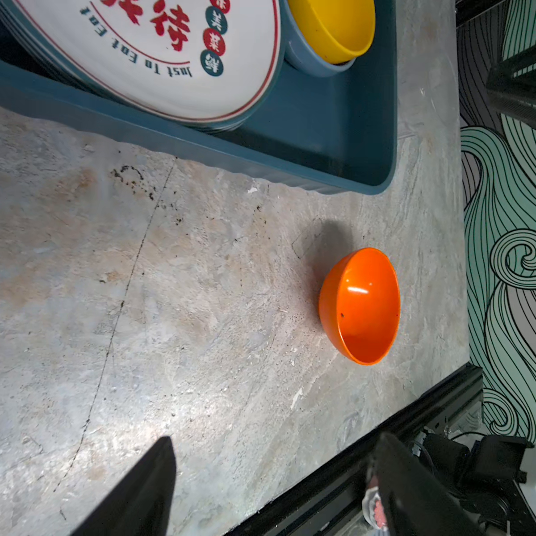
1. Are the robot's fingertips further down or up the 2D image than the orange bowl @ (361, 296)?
Down
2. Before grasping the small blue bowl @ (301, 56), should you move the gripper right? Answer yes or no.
Yes
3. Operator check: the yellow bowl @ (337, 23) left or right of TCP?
right
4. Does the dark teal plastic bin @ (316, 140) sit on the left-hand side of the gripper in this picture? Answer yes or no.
No
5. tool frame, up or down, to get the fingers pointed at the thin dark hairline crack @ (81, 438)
down
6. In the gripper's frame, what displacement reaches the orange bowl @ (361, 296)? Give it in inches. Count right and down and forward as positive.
(4.1, 3.6, 9.6)
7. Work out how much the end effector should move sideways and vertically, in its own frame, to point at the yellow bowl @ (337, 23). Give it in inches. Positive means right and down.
(2.6, -6.5)
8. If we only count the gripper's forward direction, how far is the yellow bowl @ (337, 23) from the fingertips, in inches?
12.4
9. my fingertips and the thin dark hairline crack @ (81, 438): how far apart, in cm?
17.1
